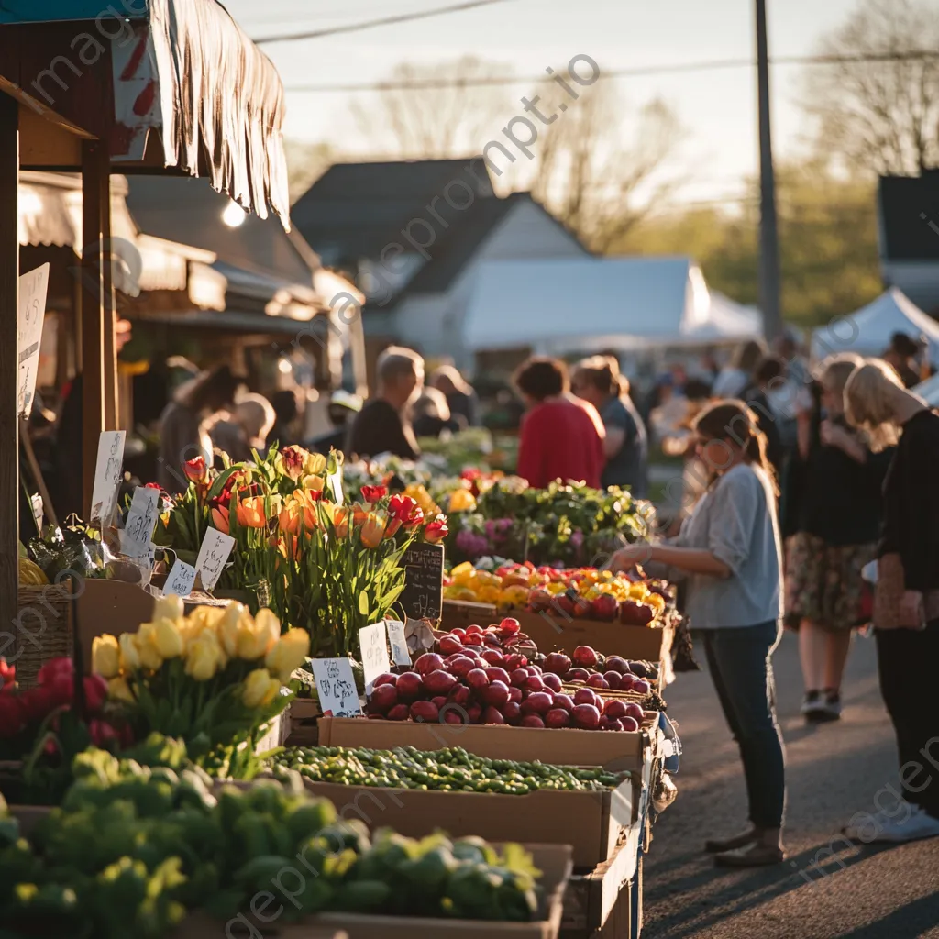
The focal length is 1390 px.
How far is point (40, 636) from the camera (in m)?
3.703
